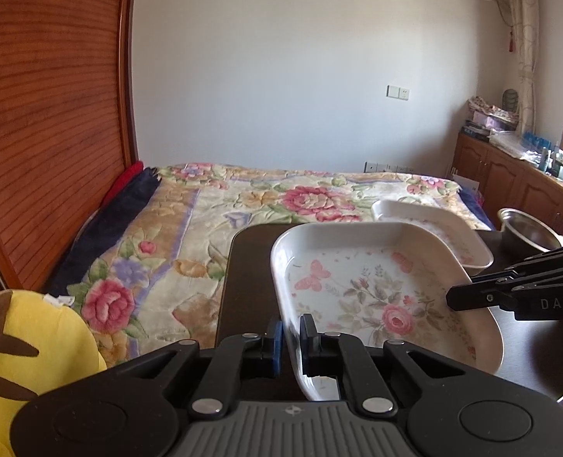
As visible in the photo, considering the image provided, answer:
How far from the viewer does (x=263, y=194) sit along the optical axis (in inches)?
41.79

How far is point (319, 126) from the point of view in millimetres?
1882

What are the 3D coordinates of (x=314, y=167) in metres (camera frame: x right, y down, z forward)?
(0.228, -0.435, 2.025)

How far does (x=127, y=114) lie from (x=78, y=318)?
82.2 centimetres

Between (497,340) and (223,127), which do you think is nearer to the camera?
(497,340)

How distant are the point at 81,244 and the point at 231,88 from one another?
4.884 feet

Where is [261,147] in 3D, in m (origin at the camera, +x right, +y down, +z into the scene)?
(-0.136, -0.557, 1.935)

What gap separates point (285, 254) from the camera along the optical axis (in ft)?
0.665

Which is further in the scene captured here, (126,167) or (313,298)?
(126,167)

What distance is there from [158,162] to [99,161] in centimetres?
123.3

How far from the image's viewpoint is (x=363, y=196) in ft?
3.727

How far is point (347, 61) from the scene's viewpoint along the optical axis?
1.661 metres

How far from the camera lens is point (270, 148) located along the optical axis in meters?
1.945

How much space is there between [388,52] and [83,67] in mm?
1800

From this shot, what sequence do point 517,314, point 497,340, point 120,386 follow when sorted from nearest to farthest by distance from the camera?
point 120,386 < point 517,314 < point 497,340

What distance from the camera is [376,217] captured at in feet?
1.183

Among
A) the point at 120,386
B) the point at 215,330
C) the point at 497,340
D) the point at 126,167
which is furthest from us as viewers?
the point at 126,167

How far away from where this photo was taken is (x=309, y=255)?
21.2cm

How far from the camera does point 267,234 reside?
34.0 centimetres

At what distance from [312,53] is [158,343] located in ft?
6.001

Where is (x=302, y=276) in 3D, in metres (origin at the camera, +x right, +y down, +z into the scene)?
(0.014, 0.033, 0.196)

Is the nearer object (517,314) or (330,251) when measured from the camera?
(517,314)

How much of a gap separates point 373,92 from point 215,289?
1753mm
